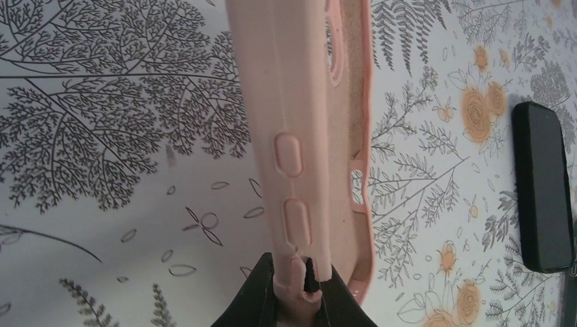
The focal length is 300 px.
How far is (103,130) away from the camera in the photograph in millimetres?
105

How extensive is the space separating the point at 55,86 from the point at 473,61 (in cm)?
28.4

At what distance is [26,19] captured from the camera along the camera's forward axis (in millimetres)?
98

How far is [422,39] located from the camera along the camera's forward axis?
0.212 meters

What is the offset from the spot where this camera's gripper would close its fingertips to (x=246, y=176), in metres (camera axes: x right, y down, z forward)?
(-0.021, -0.028, 0.036)

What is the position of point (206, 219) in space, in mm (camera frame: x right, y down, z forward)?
(-34, 23, 120)

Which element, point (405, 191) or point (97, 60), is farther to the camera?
point (405, 191)

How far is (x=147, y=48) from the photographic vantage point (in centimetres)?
11.6

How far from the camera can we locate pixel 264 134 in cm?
4.5

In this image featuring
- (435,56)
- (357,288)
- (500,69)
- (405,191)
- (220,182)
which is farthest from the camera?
(500,69)

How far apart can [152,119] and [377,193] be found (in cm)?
12.4

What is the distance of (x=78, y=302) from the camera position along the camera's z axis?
9.6 cm

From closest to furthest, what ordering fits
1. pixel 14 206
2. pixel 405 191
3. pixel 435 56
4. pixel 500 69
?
pixel 14 206, pixel 405 191, pixel 435 56, pixel 500 69

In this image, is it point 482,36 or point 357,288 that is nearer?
point 357,288

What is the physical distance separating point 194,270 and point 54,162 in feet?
0.202

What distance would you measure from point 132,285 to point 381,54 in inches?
7.11

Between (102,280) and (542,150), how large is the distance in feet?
1.129

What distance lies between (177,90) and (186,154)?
26mm

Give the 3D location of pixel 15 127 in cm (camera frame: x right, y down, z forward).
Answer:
(-8.7, -1.1, 9.3)

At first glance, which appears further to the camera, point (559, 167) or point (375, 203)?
point (559, 167)

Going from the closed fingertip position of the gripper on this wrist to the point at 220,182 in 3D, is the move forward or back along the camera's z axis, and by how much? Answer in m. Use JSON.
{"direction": "forward", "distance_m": 0.029}

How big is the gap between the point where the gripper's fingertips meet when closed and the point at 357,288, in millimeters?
73

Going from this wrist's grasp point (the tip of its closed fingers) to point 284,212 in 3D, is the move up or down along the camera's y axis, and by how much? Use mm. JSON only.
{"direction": "up", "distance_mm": 26}

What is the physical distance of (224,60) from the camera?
132 millimetres

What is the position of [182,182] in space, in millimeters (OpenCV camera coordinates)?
(-43, 8, 117)

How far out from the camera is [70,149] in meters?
0.099

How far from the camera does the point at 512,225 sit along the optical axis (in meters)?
0.248
